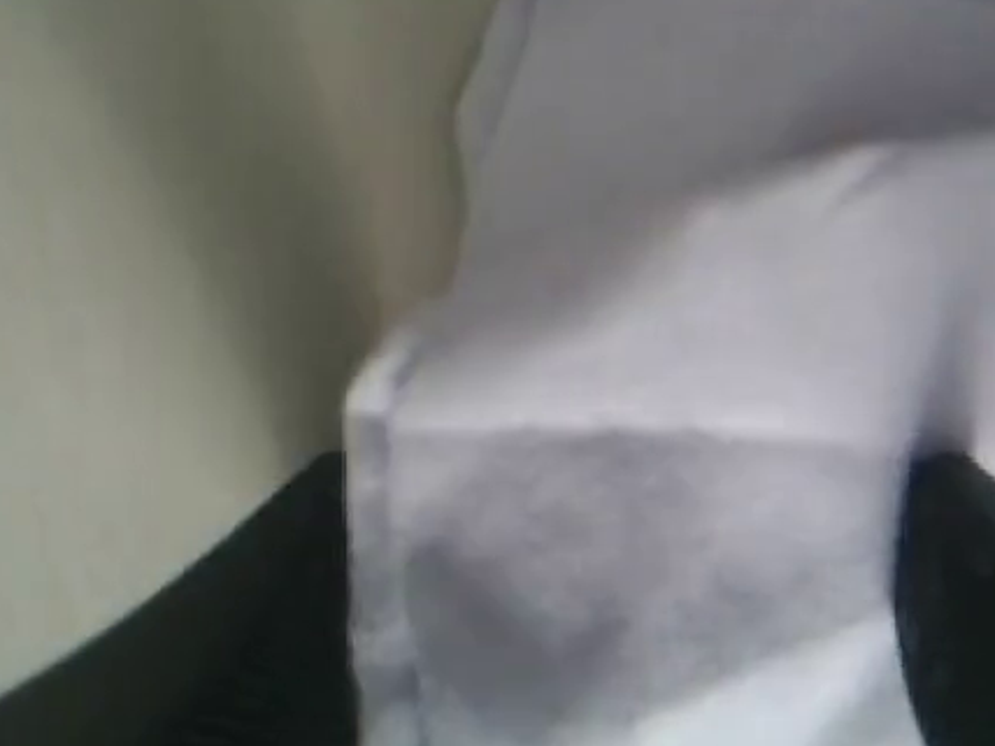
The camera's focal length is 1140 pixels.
wrist cam: the white cloth at [626, 456] above or below the jaws' center line, how far
Up by 0.008 meters
Could you tell me how far to the left or right the white cloth at [626, 456] is from the fingers?
Left by 0.001 meters
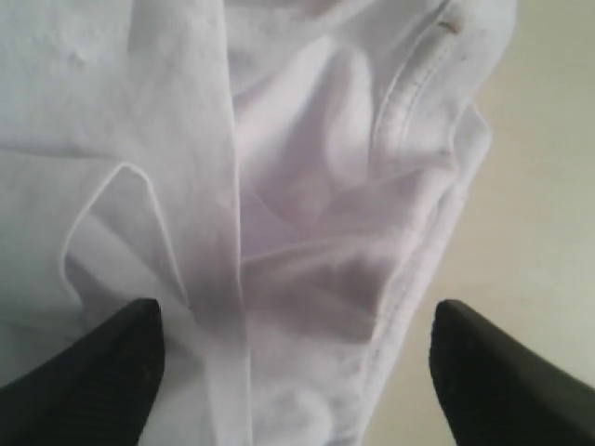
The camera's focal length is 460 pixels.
wrist cam: the white cloth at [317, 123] above or below the jaws' center line, how far
Up by 0.047 meters
Could you tell me how far to the left or right the white cloth is from the fingers?
Right by 0.007 meters
